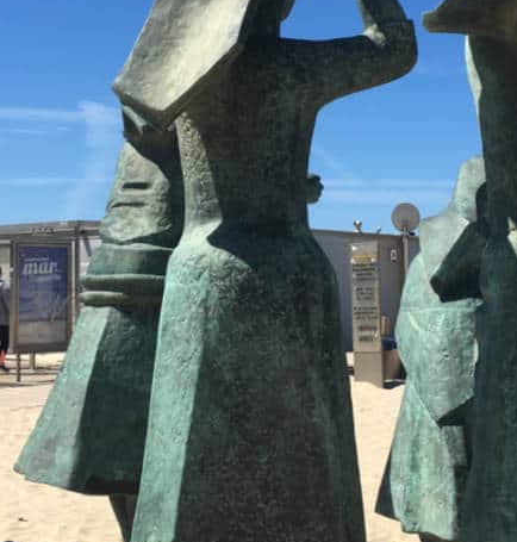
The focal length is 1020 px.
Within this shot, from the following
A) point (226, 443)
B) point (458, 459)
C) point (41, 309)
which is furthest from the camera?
point (41, 309)

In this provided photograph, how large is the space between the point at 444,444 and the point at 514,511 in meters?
1.00

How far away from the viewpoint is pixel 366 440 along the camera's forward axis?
28.4ft

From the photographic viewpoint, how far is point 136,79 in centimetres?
277

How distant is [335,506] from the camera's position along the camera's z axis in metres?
2.79

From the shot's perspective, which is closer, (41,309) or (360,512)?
(360,512)

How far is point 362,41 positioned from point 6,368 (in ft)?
41.3

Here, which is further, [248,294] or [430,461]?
[430,461]

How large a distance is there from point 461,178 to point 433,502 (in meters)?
1.21

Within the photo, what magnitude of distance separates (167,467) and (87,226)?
1321 centimetres

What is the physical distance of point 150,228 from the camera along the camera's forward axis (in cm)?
412

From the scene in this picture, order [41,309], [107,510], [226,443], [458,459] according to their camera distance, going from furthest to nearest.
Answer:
[41,309] → [107,510] → [458,459] → [226,443]

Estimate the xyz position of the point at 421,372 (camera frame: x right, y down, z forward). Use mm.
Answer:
(592, 368, 3734)

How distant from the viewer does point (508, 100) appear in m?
2.98

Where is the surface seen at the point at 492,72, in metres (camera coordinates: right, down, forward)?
(0.69, -0.59, 3.01)

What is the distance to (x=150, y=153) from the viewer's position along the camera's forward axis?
4222 mm

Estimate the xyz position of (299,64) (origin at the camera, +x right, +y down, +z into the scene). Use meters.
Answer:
(0.12, -0.58, 2.86)

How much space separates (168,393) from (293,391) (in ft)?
1.15

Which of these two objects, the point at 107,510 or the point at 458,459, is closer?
the point at 458,459

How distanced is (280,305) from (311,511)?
562 mm

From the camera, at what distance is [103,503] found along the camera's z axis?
671cm

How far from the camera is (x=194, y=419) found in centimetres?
276

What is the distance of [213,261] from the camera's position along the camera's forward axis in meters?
2.82
